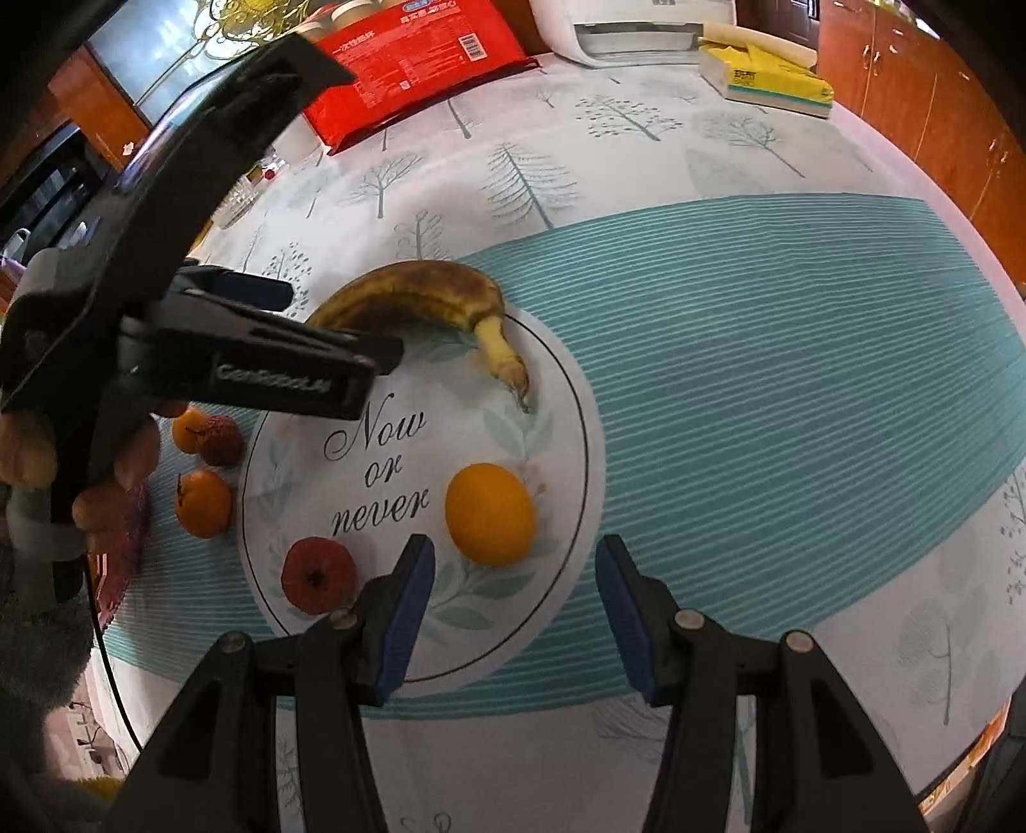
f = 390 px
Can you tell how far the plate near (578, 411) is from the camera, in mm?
160
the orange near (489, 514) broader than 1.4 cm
yes
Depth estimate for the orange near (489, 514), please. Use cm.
12.7
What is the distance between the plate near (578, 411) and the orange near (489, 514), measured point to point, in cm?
6.0
